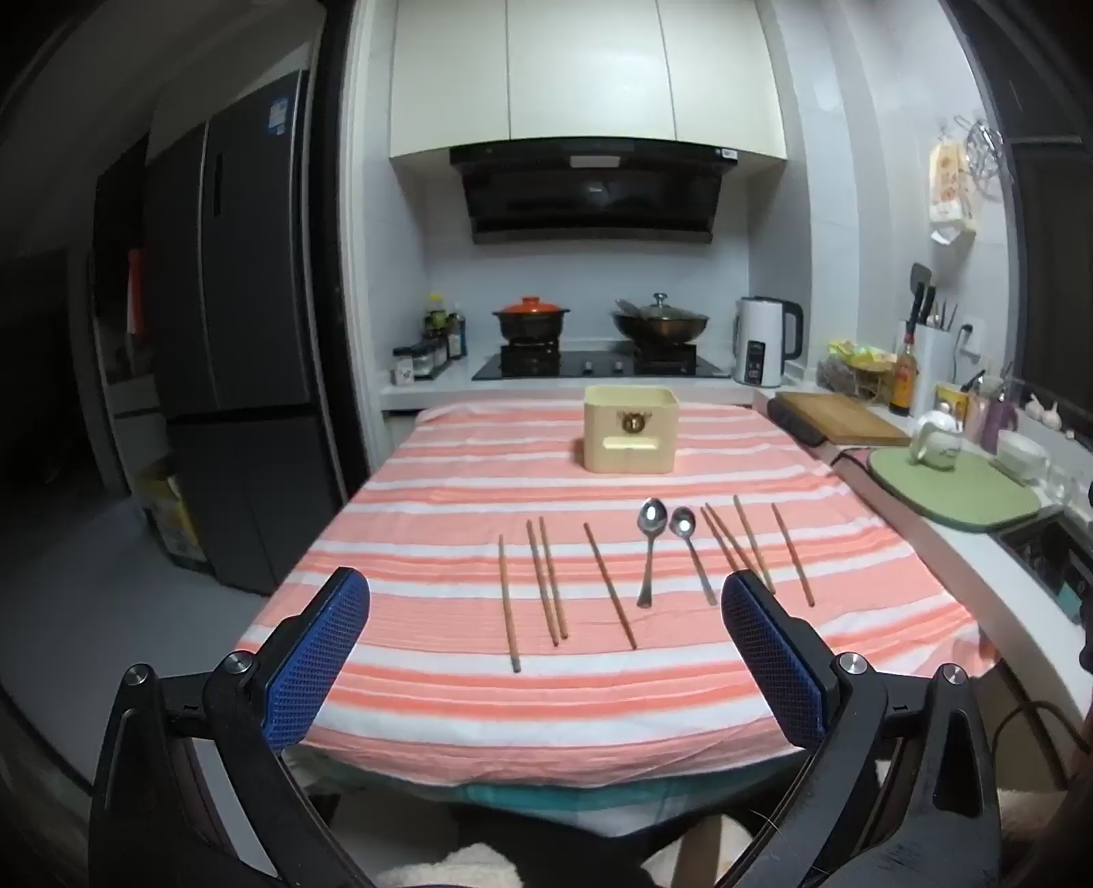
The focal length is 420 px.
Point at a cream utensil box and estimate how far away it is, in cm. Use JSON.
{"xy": [632, 423], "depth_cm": 68.5}
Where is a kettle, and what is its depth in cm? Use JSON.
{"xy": [760, 352], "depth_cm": 99.5}
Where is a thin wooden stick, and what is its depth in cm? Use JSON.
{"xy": [609, 584], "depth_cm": 46.0}
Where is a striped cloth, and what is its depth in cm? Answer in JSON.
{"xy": [427, 701], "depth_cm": 31.0}
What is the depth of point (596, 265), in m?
1.474
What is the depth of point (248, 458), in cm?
114.4
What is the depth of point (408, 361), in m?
1.132
